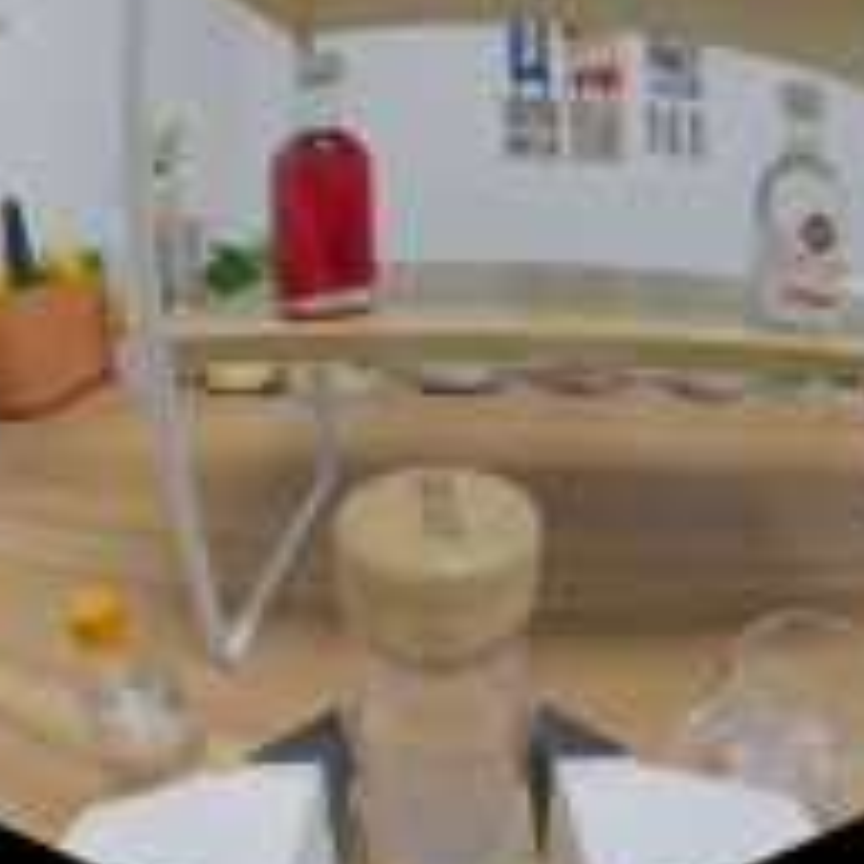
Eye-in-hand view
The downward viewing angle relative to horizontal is 23°.
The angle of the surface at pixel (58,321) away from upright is 8°.
